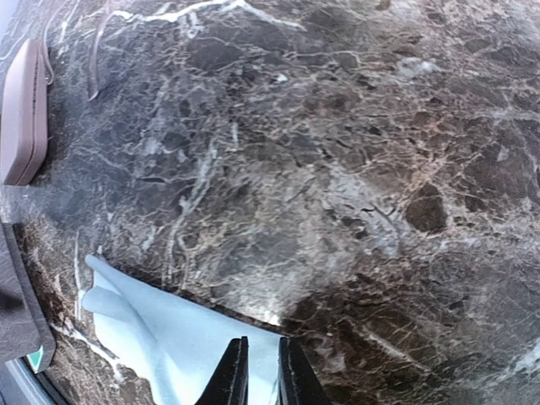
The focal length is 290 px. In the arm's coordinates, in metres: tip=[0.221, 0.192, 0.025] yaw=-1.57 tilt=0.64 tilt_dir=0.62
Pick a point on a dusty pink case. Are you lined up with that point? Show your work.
Dusty pink case: pixel (21, 114)
Where the gripper would land, going straight down: (282, 331)
Error right in the image ≈ -0.228 m
Error up in the image ≈ 0.137 m
Image right, in the arm's axes = (cos(yaw), sin(yaw)) = (cos(-1.57), sin(-1.57)) = (0.001, -1.000)
Image up, in the arm's axes = (-sin(yaw), cos(yaw)) = (1.000, 0.001)
Move = error right × image right + error up × image up = -0.228 × (0.001, -1.000) + 0.137 × (1.000, 0.001) = (0.137, 0.228) m
Goal = tip + move = (0.221, 0.192) + (0.137, 0.228) = (0.358, 0.420) m
Length of the move = √(0.137² + 0.228²) = 0.266 m
Lined up (within 0.02 m)? 0.266 ≥ 0.02, so no
